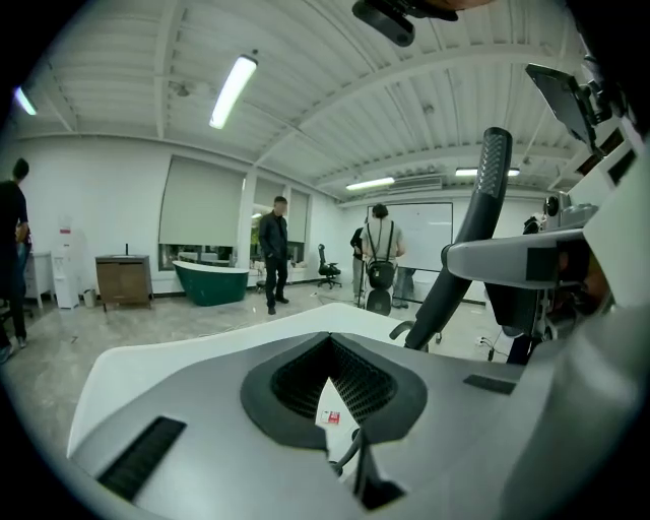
How far is the surface at 192,216 located from the dark green tub near 210,282? -> approximately 1.36 m
How far away from the viewer does the surface at 207,315 sit? -> approximately 1.59 m
Estimate the camera's range to the dark green tub near 210,282. -> approximately 1.84 m
Which is farther away in this picture, the surface at 313,134 or the surface at 305,150? -> the surface at 305,150
